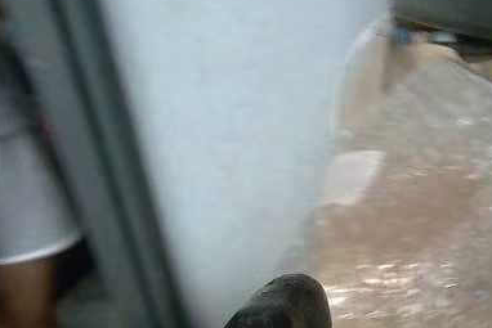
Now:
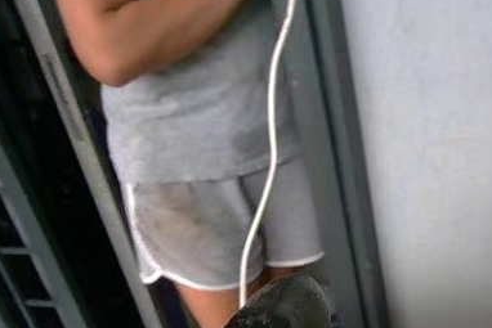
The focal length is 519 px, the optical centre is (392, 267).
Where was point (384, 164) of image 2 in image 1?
[166, 160]
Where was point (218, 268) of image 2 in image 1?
out of view
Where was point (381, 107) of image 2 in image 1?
[156, 96]
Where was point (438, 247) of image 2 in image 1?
[236, 251]
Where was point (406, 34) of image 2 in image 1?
[177, 14]
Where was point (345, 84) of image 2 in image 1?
[107, 68]
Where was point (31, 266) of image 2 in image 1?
out of view
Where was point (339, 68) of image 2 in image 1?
[97, 49]
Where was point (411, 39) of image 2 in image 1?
[184, 20]
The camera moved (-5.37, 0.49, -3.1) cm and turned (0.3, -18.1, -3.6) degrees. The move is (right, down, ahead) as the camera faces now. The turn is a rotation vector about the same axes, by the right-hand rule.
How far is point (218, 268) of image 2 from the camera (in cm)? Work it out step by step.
In image 1: out of view, so can't triangulate
Depth by eye: about 72.7 cm
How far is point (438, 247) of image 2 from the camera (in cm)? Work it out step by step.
In image 1: (236, 251)
Lens distortion: small
With the camera's turn undone = (236, 251) rotated by (-0.3, 18.1, 3.6) degrees = (405, 250)
Disparity in x = 405 - 438 = -33 px
Pixels from centre = 405 - 392 = 13 px
Depth = (focal length * move right - pixels from centre * move ahead) / disparity = (519 * (-5.37) - 13 * (-3.1)) / (-33) = (-2787.03 - (-40.3)) / (-33) = -2746.73 / (-33) = 83.2 cm
